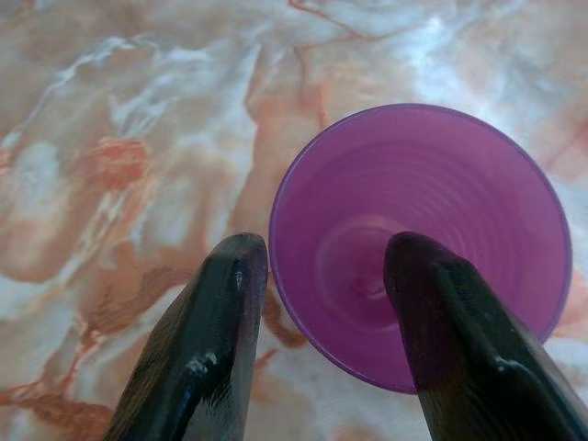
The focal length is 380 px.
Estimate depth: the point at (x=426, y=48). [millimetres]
230mm
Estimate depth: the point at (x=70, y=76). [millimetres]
259mm
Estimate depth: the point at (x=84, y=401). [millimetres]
163mm
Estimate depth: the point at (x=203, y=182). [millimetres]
201mm
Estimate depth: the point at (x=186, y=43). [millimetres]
258mm
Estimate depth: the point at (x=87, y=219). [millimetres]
200mm
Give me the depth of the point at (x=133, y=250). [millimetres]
190mm
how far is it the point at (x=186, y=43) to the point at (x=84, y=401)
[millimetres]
225mm
